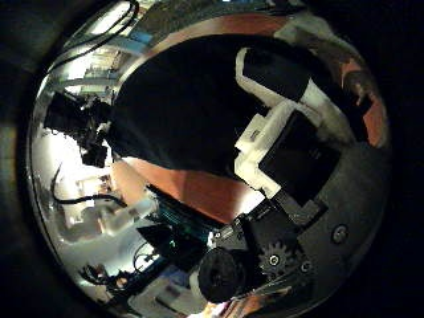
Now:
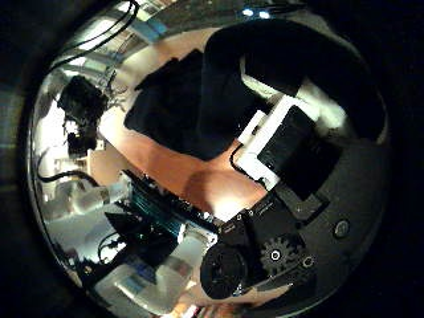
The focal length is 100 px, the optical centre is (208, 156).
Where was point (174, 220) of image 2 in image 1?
[201, 228]
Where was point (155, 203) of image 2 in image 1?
[182, 213]
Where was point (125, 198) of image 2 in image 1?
[153, 211]
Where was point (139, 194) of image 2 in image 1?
[166, 206]
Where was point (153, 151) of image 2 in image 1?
[169, 172]
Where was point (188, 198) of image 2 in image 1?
[212, 213]
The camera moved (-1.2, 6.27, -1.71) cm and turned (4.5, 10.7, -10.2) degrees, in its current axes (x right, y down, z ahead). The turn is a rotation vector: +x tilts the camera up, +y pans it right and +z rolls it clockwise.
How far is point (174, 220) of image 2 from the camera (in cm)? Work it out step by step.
Same point in image 1: (201, 228)
Lens distortion: too large to triangulate
Estimated depth ≈ 34.5 cm
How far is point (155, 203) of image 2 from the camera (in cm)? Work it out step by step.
Same point in image 1: (182, 213)
Lens distortion: too large to triangulate
Estimated depth ≈ 37.4 cm
